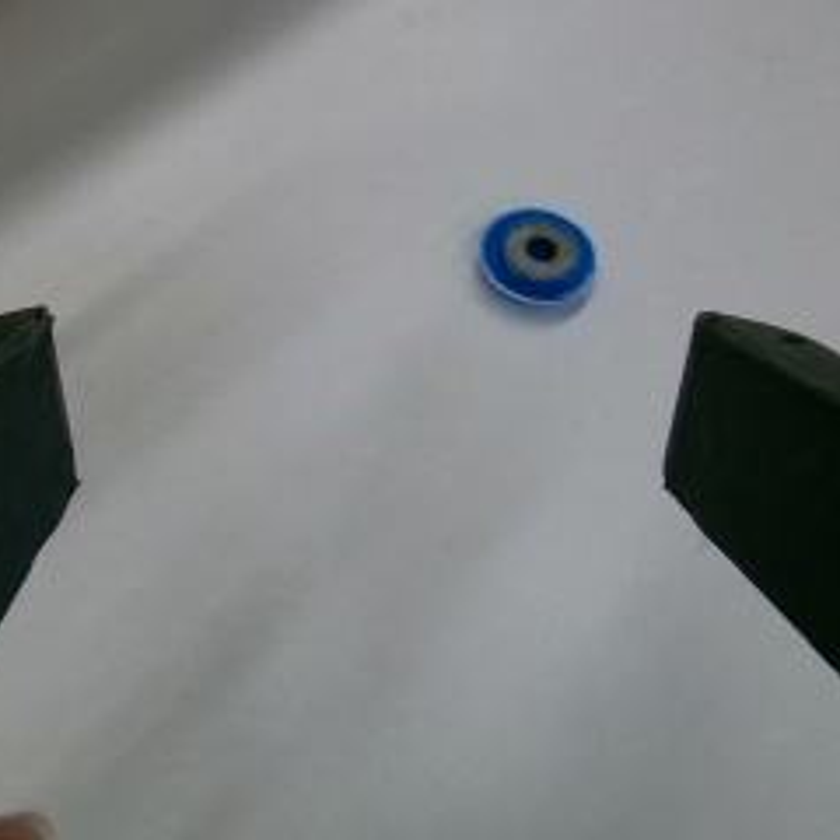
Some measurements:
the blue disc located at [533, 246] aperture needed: 27mm.
